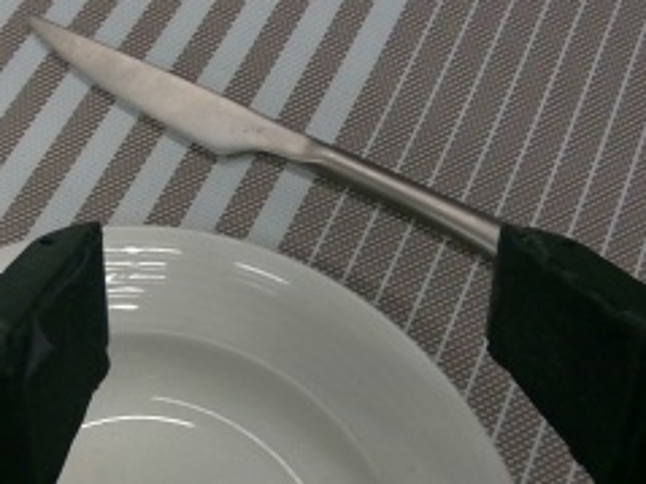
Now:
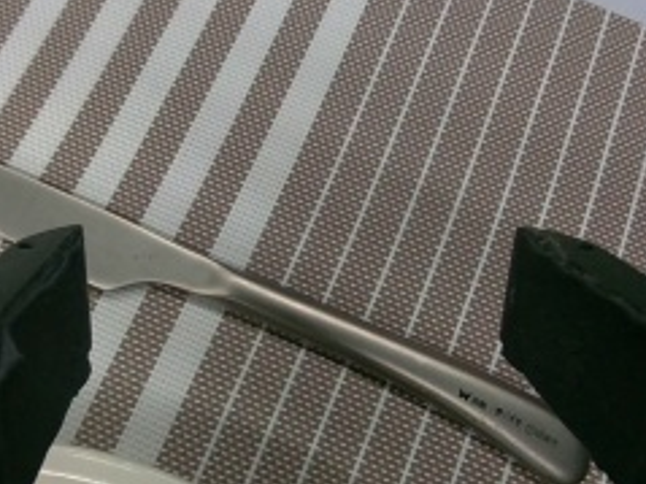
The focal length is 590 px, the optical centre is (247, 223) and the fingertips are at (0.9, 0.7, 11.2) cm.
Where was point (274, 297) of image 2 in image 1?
[355, 167]
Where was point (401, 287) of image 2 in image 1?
[456, 168]
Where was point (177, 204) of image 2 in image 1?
[277, 96]
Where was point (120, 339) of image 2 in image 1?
[230, 194]
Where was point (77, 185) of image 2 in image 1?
[198, 78]
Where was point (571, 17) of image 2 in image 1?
out of view
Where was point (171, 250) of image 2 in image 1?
[274, 128]
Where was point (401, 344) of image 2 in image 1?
[457, 209]
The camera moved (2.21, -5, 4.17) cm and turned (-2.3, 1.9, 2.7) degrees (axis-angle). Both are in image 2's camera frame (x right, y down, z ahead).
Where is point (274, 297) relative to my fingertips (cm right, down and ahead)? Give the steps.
In image 1: (355, 167)
Lens distortion: small
With the camera's turn undone = (355, 167) rotated by (2.3, -1.9, -2.7) degrees = (332, 139)
Disparity in y = 139 - 297 = -158 px
Pixels from centre = 139 - 223 = -84 px
Depth = (focal length × move down - pixels from centre × move ahead) / disparity = (590 × (-5) - (-84) × 4.17) / (-158) = (-2950 - (-350.28)) / (-158) = -2599.72 / (-158) = 16.5 cm
Right of the camera = (x - centre x) × depth / focal length = (274 - 247) × 16.5 / 590 = 0.8 cm
Down from the camera = (y - centre y) × depth / focal length = (297 - 223) × 16.5 / 590 = 2.1 cm
Offset = (right, down, depth) - fingertips = (0.8, 2.1, 16.5) - (0.9, 0.7, 11.2) = (-0.1, 1.4, 5.3) cm
Between the fingers? no
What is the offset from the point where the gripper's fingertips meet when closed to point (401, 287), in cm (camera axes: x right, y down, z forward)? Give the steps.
In image 1: (456, 168)
Lens distortion: small
With the camera's turn undone = (456, 168) rotated by (2.3, -1.9, -2.7) degrees = (432, 135)
Disparity in y = 135 - 287 = -152 px
Pixels from centre = 135 - 223 = -88 px
Depth = (focal length × move down - pixels from centre × move ahead) / disparity = (590 × (-5) - (-88) × 4.17) / (-152) = (-2950 - (-366.96)) / (-152) = -2583.04 / (-152) = 17.0 cm
Right of the camera = (x - centre x) × depth / focal length = (401 - 247) × 17.0 / 590 = 4.4 cm
Down from the camera = (y - centre y) × depth / focal length = (287 - 223) × 17.0 / 590 = 1.8 cm
Offset = (right, down, depth) - fingertips = (4.4, 1.8, 17.0) - (0.9, 0.7, 11.2) = (3.5, 1.1, 5.8) cm
Between the fingers? no
